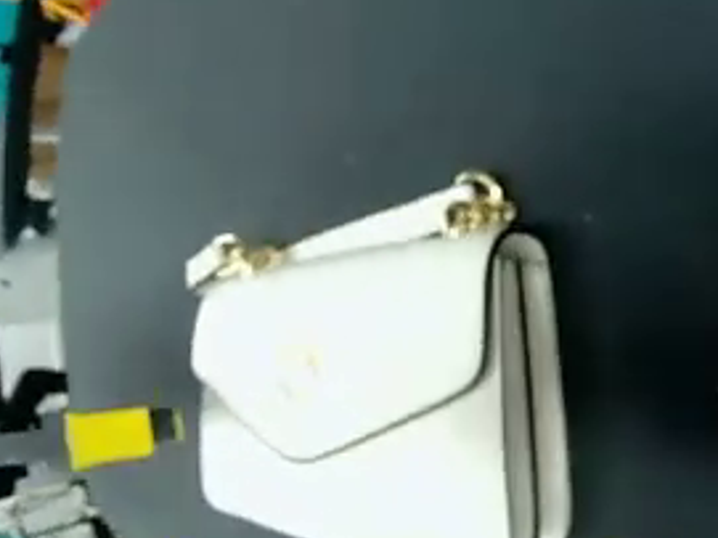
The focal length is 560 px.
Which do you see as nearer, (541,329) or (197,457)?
(541,329)

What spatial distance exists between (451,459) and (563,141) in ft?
0.433

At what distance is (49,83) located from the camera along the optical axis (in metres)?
2.721

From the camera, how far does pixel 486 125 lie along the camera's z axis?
0.239 meters

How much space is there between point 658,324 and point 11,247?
139.5 cm

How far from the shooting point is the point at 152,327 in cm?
49.2

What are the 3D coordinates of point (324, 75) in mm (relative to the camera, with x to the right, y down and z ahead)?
(-21, -113, 315)

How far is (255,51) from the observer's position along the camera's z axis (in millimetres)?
367

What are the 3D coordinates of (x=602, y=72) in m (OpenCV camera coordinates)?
(0.094, -0.081, 0.199)

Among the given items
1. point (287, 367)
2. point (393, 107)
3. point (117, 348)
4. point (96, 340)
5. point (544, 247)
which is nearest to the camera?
point (544, 247)

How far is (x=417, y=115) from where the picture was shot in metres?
0.267

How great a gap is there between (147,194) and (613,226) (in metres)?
0.418

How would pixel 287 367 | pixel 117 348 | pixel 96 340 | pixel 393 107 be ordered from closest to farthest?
pixel 287 367 < pixel 393 107 < pixel 117 348 < pixel 96 340

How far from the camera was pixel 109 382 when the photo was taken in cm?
59.5

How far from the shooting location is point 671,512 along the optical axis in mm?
176

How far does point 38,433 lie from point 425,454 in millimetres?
178

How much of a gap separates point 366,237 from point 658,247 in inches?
5.62

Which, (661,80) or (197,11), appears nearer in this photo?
(661,80)

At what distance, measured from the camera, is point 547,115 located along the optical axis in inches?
8.57

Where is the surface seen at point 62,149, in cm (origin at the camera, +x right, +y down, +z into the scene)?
(-43.0, -18.5, 72.8)

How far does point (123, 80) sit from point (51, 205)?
922 mm

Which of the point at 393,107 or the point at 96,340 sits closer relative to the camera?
the point at 393,107

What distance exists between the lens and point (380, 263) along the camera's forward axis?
0.714 feet
